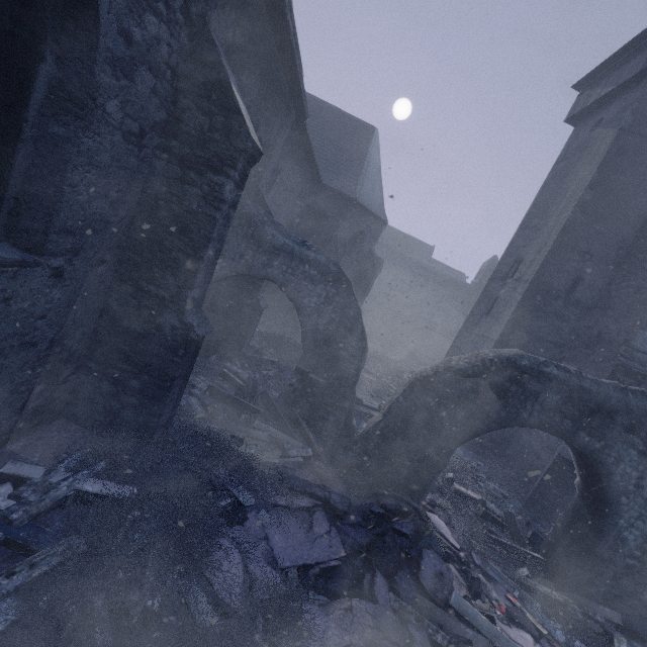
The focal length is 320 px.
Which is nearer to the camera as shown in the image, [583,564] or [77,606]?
[77,606]

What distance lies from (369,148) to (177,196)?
1677 cm

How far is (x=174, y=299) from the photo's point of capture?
183 inches

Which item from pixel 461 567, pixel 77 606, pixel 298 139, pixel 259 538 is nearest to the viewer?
pixel 77 606

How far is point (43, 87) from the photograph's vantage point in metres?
3.10

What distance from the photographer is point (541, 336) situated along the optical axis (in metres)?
11.6

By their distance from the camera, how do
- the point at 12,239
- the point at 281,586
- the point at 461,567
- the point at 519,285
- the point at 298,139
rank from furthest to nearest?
the point at 519,285 > the point at 298,139 > the point at 461,567 > the point at 281,586 > the point at 12,239

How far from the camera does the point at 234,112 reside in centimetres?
415

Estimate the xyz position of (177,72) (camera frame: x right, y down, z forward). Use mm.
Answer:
(-1840, -3164, 4074)

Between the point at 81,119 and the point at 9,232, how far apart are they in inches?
55.7

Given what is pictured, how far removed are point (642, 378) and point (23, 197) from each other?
40.9 feet

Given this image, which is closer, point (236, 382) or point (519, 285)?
point (236, 382)

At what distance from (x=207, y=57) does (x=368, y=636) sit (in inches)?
280

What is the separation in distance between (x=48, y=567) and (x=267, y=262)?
5.77 meters

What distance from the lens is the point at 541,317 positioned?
37.6 ft

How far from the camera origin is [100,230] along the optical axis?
4.06 metres

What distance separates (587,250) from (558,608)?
1050cm

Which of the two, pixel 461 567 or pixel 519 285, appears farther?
pixel 519 285

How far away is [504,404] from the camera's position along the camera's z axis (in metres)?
5.84

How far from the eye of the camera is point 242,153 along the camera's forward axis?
4328 millimetres

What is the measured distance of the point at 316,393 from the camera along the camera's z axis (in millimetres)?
7410

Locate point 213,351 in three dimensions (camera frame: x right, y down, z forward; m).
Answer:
(-3.13, 0.79, 9.24)

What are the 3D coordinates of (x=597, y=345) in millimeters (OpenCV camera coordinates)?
(8922, 707, 10516)
